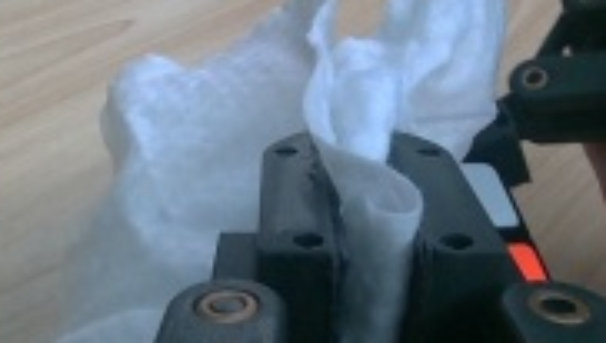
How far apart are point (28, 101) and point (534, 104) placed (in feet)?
0.49

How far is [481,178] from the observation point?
0.471 feet

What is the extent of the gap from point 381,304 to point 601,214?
0.663ft

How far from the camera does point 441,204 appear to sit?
0.273 ft

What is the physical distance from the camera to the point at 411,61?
0.350 ft

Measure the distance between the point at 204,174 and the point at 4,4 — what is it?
0.16 m

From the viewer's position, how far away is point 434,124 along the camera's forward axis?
0.11 metres

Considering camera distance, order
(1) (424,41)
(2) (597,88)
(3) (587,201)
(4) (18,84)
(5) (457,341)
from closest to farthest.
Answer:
(5) (457,341), (1) (424,41), (2) (597,88), (4) (18,84), (3) (587,201)

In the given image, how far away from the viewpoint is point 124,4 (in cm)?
25.4

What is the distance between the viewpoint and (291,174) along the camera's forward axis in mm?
92

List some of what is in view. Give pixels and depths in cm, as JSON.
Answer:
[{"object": "white wipe", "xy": [244, 121], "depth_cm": 11.4}]

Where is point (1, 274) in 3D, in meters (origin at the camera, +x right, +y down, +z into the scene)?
(-0.078, 0.027, 0.184)

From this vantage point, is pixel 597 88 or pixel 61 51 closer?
pixel 597 88

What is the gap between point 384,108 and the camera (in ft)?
0.32

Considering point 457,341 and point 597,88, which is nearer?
point 457,341

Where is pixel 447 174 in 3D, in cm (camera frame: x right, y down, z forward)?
(1.8, 0.0, 9.1)

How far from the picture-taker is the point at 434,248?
74mm

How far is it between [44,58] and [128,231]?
0.468 ft
